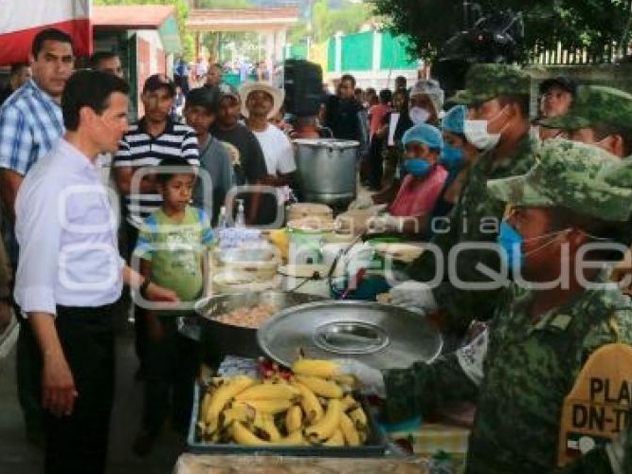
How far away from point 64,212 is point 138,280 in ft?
2.26

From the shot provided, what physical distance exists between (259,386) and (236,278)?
143 cm

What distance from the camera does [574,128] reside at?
330 centimetres

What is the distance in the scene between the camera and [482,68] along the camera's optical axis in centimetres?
343

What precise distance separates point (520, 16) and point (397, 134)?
304 centimetres

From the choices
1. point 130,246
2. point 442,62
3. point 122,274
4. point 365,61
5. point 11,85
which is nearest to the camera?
point 122,274

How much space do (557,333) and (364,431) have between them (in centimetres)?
66

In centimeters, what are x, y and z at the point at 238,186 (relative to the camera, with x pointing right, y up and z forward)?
(-60, 39, 569)

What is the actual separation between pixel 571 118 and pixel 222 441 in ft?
7.20

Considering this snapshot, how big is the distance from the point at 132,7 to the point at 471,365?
19.1m

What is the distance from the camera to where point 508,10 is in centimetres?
815

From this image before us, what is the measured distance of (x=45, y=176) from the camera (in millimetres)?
2593

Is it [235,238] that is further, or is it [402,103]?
[402,103]

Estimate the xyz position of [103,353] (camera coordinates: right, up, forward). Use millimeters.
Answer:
(-820, -449, 2869)

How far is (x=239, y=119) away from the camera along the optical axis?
6.38 m

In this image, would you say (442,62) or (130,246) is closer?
(130,246)

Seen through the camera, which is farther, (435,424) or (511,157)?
(511,157)

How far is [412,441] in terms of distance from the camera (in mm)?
2305

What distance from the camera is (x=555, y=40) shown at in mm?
9117

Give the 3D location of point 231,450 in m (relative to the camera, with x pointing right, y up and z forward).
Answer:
(-0.23, -0.57, 1.99)

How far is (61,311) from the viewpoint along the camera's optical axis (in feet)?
8.97

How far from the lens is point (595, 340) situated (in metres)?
1.71

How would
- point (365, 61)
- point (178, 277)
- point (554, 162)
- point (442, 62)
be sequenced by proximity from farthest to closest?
point (365, 61)
point (442, 62)
point (178, 277)
point (554, 162)
